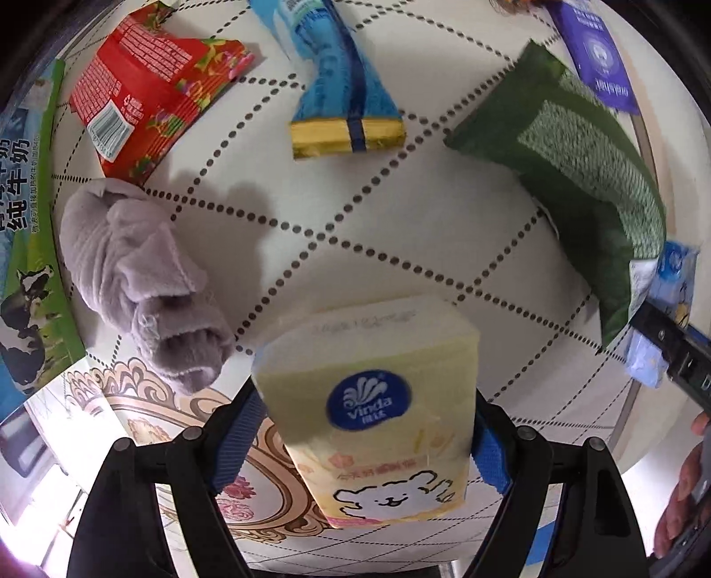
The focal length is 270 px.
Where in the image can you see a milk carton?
(26, 230)

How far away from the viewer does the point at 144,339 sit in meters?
0.071

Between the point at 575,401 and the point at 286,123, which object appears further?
the point at 575,401

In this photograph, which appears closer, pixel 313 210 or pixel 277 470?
pixel 313 210

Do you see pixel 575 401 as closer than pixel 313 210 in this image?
No

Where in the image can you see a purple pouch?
(599, 58)

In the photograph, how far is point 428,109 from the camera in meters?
0.077

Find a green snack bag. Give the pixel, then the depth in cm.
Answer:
[573,178], 7.7 cm

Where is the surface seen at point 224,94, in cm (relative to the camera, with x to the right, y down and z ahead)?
(-5.1, -8.0, 7.2)

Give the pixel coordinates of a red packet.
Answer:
[141,85]

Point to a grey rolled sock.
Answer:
(141, 275)

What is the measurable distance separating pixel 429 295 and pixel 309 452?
70mm

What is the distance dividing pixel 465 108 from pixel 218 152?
0.303ft

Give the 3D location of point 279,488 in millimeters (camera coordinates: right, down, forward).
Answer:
(-47, 111, 132)

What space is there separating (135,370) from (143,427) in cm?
4.7

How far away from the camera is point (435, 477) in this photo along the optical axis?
0.087 m

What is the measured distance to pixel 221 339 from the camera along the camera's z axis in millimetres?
96

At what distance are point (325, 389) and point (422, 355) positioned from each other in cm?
2.9

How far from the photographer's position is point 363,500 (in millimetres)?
90

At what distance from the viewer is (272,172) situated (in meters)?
0.084

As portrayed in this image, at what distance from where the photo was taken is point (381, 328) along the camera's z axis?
8.4 cm

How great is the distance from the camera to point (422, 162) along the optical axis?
8.3cm

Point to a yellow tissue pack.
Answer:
(378, 413)
